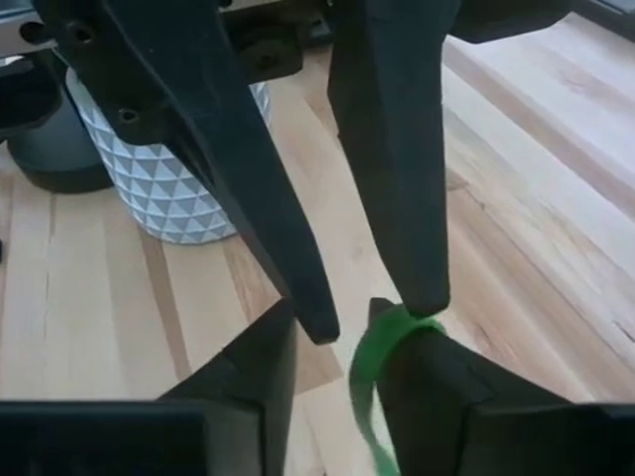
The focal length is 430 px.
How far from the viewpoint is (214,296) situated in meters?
0.308

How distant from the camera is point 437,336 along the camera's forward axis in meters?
0.084

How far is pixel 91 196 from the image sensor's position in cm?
37.7

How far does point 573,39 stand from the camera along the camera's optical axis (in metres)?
0.545

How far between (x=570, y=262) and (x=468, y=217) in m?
0.079

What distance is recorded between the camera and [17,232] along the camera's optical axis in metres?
0.351

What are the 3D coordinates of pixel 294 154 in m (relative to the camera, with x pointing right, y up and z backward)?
(-0.023, 0.080, -0.410)

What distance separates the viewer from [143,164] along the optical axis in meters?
0.275

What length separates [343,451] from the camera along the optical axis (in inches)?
9.53

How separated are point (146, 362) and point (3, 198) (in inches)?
9.28

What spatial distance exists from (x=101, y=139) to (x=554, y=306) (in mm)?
325

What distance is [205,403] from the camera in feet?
0.117

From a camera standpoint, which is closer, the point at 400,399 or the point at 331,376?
the point at 400,399

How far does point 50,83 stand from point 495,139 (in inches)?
15.59

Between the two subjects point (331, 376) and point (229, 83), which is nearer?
point (229, 83)

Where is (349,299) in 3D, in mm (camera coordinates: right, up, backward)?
(22, -44, -306)

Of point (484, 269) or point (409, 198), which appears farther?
point (484, 269)
